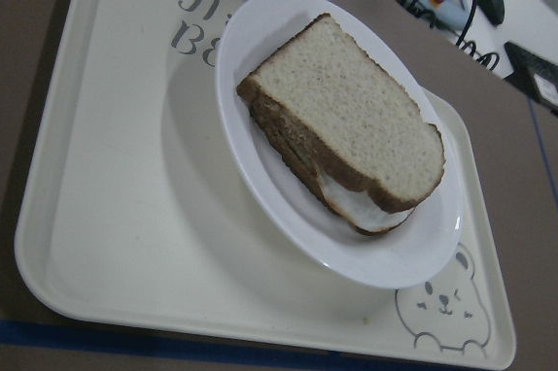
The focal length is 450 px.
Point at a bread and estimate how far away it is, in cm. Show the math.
Location: (341, 107)
Opposite edges: (277, 50), (415, 205)
Size in pixels = √((415 − 277)² + (205 − 50)²) = 208 px
True size ≈ 13.0 cm
Depth = focal length × true size / size in pixels = 450 × 13.0 / 208 = 28.1 cm
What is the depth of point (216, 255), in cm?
25.5
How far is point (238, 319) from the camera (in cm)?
24.6
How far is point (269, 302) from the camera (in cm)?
25.9
